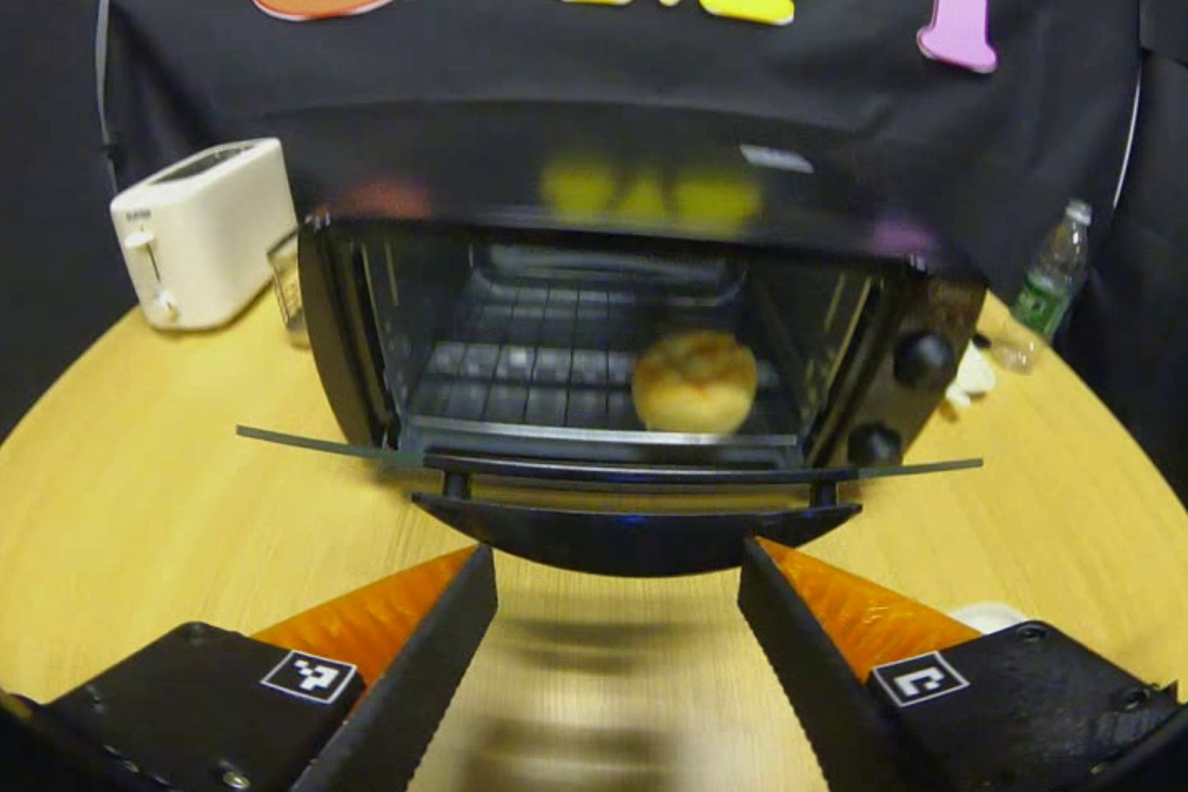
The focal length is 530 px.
Query: After trading the spots of the plastic bottle at pixel <1060, 258> and the bun, which way would the plastic bottle at pixel <1060, 258> have moved in the picture, left or right?
Result: left
Query: Which of the bun or the plastic bottle at pixel <1060, 258> sits with a smaller gap to the image's upper border?
Result: the plastic bottle
Query: Printed on a clear overhead transparency and flipped over, which side of the bun would the plastic bottle at pixel <1060, 258> show up on, left or right?
Result: left
